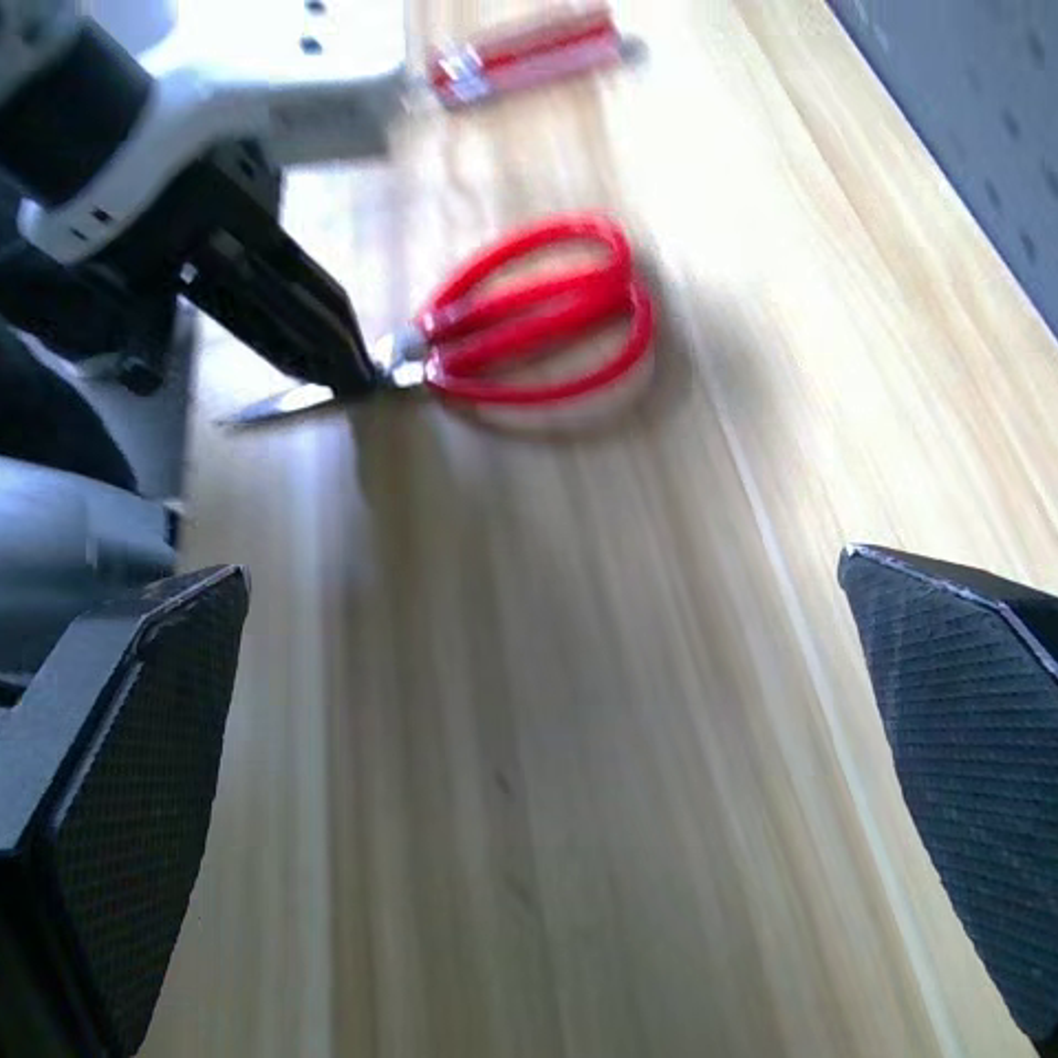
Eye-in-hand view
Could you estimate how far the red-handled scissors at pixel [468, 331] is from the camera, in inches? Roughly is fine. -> Its depth is about 13 inches.
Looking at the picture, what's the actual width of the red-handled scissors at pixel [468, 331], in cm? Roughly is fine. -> That'd be about 10 centimeters.
